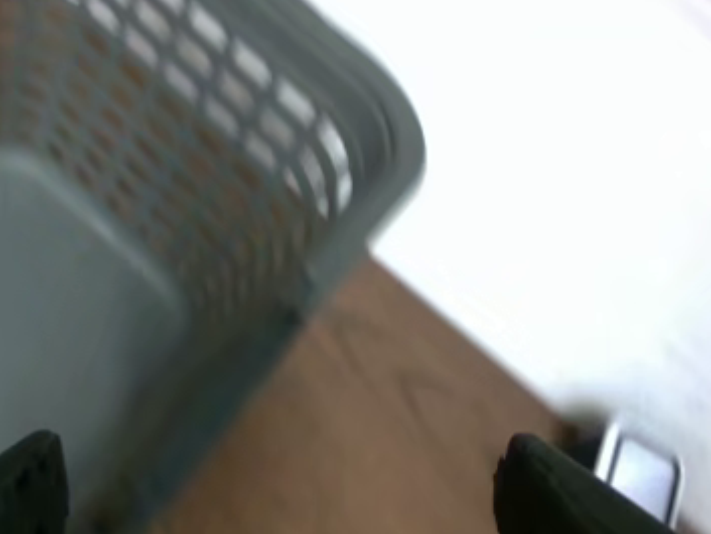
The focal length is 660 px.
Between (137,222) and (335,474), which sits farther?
(335,474)

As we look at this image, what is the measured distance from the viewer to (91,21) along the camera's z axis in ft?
1.34

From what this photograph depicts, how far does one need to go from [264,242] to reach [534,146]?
9.80 inches

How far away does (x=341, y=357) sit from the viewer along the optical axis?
607 millimetres

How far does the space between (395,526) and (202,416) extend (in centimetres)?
37.8

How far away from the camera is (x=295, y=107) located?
38.8 cm

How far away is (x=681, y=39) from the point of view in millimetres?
465

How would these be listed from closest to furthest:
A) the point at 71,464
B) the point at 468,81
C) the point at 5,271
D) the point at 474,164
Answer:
1. the point at 71,464
2. the point at 5,271
3. the point at 468,81
4. the point at 474,164

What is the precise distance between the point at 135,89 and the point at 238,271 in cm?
14.4

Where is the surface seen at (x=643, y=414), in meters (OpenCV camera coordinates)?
(0.273, 0.141, 0.671)

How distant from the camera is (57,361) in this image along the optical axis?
44.4 cm

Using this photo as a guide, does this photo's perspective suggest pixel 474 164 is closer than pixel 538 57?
No

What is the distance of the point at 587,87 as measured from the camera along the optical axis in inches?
19.97

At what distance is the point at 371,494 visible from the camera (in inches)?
21.75

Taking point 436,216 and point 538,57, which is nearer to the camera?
point 538,57

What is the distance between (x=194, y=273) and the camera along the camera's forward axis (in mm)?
507

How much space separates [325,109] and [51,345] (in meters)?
0.26

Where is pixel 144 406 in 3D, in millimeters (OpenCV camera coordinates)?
(-154, 101, 463)

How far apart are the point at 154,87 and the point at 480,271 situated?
361 millimetres

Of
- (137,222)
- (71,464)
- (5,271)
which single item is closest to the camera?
(71,464)

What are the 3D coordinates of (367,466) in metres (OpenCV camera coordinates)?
(0.008, 0.167, 0.563)

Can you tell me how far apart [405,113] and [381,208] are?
76 millimetres

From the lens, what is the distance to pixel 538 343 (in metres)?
0.67
